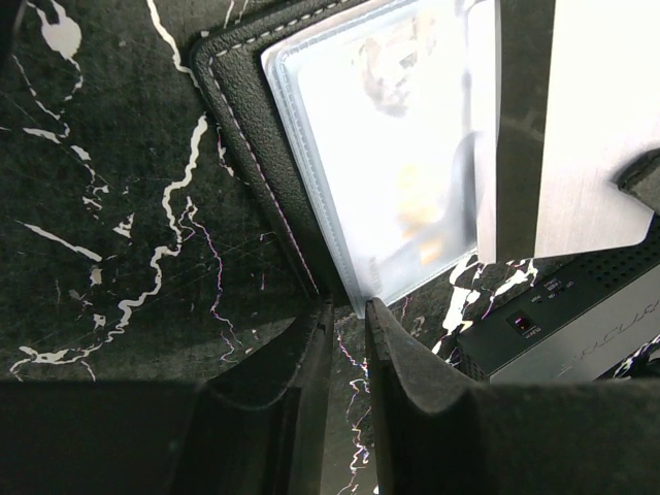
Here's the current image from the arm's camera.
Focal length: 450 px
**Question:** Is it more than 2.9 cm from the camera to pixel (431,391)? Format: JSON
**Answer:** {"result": true}

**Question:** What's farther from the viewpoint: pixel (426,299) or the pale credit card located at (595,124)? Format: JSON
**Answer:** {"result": "pixel (426,299)"}

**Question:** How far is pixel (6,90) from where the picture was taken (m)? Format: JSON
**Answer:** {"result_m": 0.082}

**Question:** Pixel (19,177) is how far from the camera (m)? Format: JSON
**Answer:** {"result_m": 0.092}

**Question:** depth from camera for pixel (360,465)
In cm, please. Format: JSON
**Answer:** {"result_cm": 25.0}

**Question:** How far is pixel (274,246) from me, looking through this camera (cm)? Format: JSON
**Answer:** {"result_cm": 13.0}

